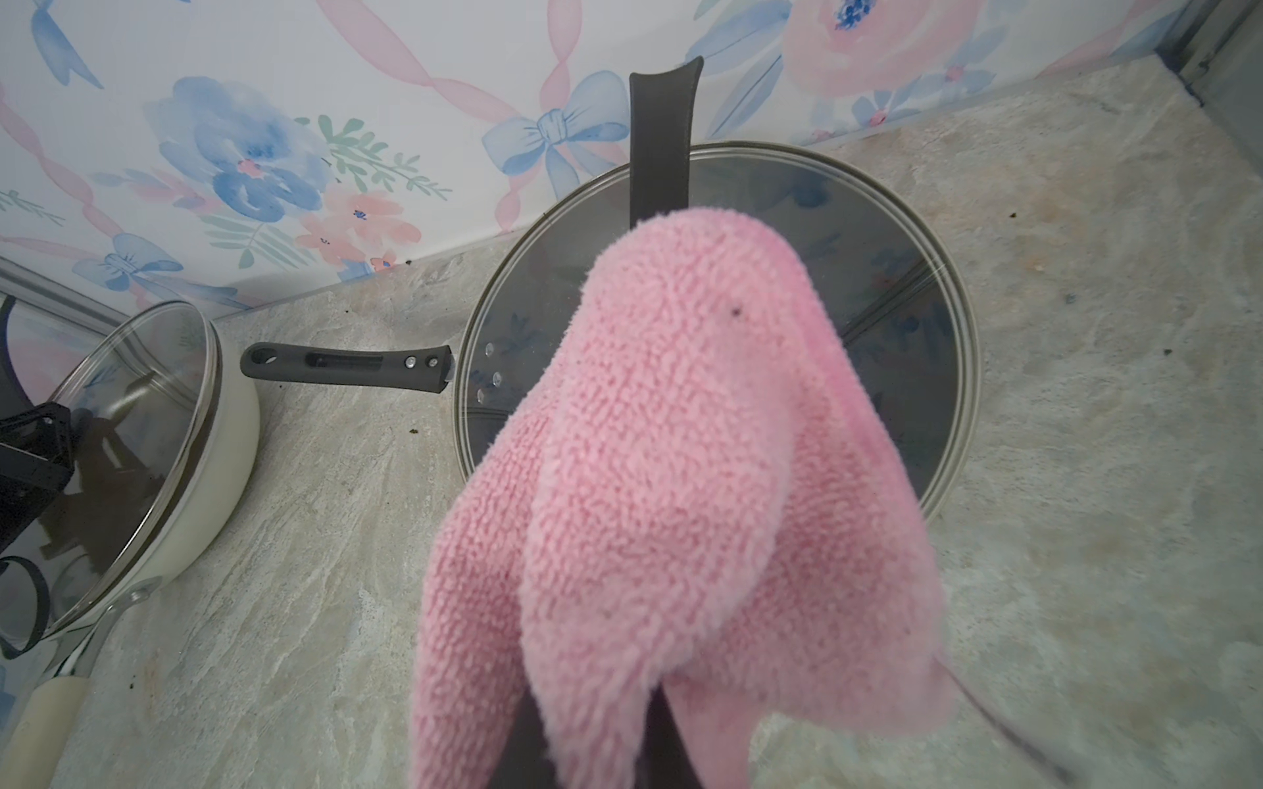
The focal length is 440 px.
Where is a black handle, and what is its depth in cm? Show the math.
Position in the image: (418, 368)
Opposite edges: (240, 365), (450, 369)
Span in pixels = √((450 - 240)² + (369 - 365)²) = 210 px
Physical span ≈ 16.9 cm
Distance = focal length × physical span / span in pixels = 440 × 16.9 / 210 = 35.4 cm
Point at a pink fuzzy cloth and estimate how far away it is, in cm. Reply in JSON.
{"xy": [681, 535], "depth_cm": 7.0}
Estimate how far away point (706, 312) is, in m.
0.077
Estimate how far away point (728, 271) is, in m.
0.080
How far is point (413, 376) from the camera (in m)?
0.339
